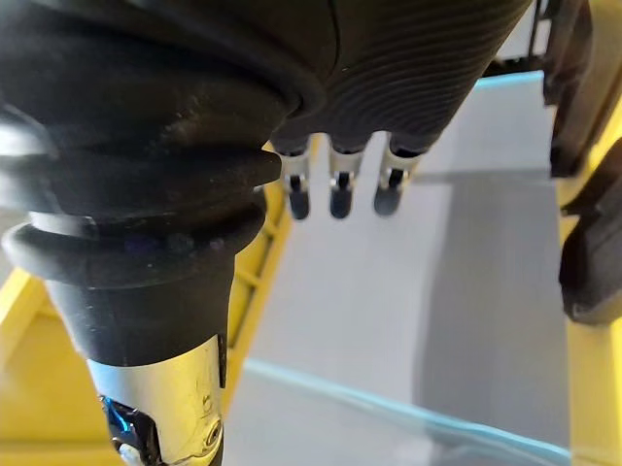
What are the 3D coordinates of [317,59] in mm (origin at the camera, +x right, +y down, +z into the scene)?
(3, -38, 60)

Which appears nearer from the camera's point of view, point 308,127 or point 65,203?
point 65,203

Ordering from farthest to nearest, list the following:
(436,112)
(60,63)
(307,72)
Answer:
(436,112) > (307,72) > (60,63)

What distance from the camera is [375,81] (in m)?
0.075

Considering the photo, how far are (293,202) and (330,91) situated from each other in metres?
0.095

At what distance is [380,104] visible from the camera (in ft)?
0.272

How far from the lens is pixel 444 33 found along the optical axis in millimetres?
63

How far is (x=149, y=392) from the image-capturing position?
0.079 m

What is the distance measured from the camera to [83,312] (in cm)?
6.4

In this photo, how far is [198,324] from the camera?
7.6 centimetres

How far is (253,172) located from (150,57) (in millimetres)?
27

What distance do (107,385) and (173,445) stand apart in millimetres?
28

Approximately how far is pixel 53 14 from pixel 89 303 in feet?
0.170

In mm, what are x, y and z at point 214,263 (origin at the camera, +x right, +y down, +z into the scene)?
(-20, 4, 66)

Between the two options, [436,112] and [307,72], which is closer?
[307,72]

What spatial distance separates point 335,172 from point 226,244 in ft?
0.327

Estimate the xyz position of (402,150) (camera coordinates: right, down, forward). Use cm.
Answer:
(4.2, -3.9, 12.3)

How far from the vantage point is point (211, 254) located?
64 mm

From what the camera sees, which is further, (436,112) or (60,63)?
(436,112)

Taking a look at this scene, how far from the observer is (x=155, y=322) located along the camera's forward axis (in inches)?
2.72

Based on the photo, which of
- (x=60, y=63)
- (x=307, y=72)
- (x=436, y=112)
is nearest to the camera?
(x=60, y=63)

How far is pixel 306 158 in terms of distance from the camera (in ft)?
0.482
